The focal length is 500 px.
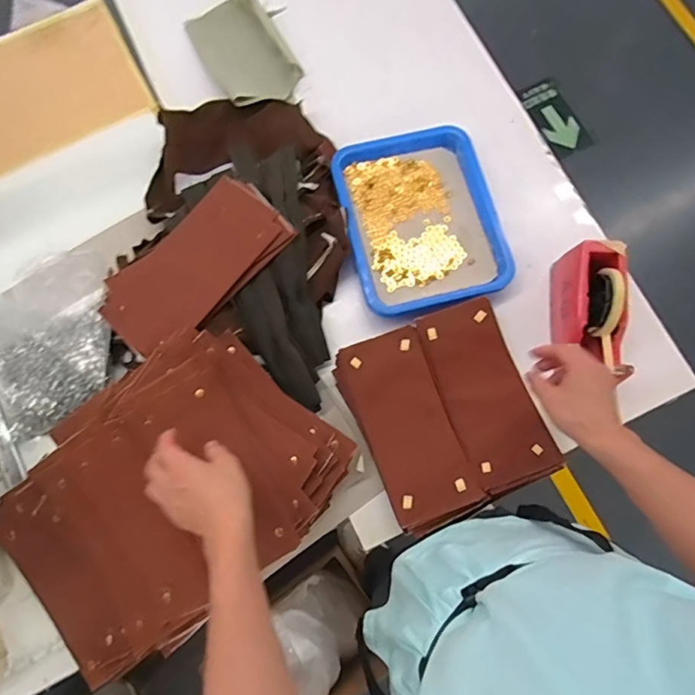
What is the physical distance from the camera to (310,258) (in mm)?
721

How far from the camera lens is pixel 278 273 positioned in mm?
706

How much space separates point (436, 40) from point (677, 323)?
1.486 metres

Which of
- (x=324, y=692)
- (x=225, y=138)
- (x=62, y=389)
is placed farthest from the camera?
(x=324, y=692)

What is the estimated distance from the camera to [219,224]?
70.4cm

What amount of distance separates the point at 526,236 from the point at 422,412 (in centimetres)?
37.6

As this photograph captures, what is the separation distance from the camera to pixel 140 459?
62.3cm

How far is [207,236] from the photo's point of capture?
0.698 metres

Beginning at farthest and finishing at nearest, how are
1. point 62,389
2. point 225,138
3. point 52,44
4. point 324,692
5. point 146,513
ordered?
point 324,692 → point 52,44 → point 225,138 → point 62,389 → point 146,513

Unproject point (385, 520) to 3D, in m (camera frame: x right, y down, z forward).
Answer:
(0.050, 0.231, 0.658)

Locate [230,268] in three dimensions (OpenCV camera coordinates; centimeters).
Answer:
(-16.2, -10.9, 69.4)

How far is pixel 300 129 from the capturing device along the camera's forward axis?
0.783 metres

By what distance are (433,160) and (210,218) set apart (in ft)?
1.159

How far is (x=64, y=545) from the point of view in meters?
0.628

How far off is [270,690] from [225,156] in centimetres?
69.4

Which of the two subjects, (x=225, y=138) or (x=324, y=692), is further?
(x=324, y=692)

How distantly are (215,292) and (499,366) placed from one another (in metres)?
0.407

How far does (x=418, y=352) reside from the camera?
693 mm

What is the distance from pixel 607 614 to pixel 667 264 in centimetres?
179.2

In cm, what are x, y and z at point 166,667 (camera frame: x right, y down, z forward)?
(-34.9, 61.7, 93.5)

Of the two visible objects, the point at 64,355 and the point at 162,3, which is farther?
the point at 162,3

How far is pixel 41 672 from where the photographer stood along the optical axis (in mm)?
643

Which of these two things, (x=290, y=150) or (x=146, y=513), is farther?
(x=290, y=150)
